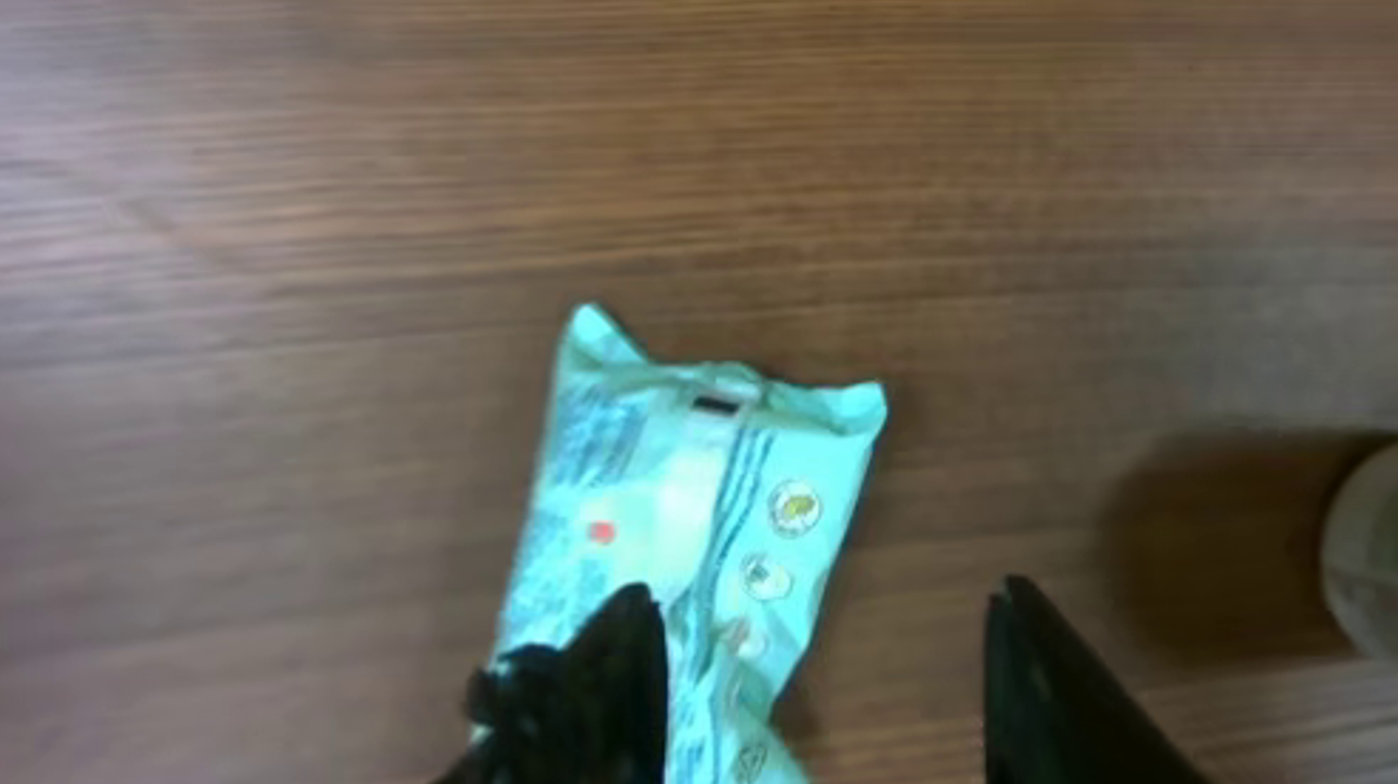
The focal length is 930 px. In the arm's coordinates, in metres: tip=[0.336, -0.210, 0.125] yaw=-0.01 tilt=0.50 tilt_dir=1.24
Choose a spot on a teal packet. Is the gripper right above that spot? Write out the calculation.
Teal packet: pixel (700, 455)
Spot straight below the gripper: (741, 466)
Offset right in the picture ≈ -0.009 m
Offset up in the picture ≈ 0.002 m
Picture right, in the arm's axes = (cos(yaw), sin(yaw)) = (cos(-0.01), sin(-0.01)) = (1.000, -0.010)
Picture up, in the arm's axes = (-sin(yaw), cos(yaw)) = (0.010, 1.000)
Move = offset right · picture right + offset up · picture up = -0.009 · (1.000, -0.010) + 0.002 · (0.010, 1.000) = (-0.009, 0.002) m
New position = tip + move = (0.336, -0.210) + (-0.009, 0.002) = (0.327, -0.208) m
Distance to move = √((-0.009)² + 0.002²) = 0.009 m
Lined up (within 0.02 m)? 0.009 < 0.02, so yes
